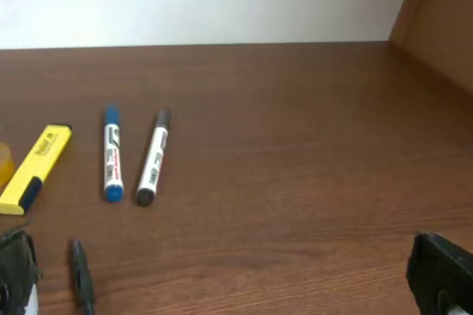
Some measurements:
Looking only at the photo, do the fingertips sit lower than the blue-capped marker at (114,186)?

yes

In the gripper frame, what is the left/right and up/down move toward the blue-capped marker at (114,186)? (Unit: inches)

4 in left, 5 in down

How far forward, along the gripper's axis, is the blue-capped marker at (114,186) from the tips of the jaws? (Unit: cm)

20 cm

